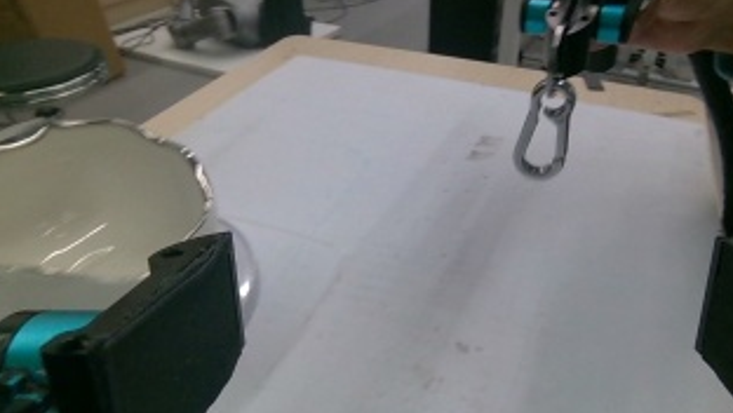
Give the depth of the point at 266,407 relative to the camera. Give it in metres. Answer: Roughly 0.282 m.
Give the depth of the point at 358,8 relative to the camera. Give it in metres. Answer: Roughly 3.073 m.
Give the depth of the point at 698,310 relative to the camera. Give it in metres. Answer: Roughly 0.319 m.
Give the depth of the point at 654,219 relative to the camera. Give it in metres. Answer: Roughly 0.399 m.
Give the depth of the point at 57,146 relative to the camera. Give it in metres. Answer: Roughly 0.321 m.
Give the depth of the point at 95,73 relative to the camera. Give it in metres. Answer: Roughly 1.199 m.
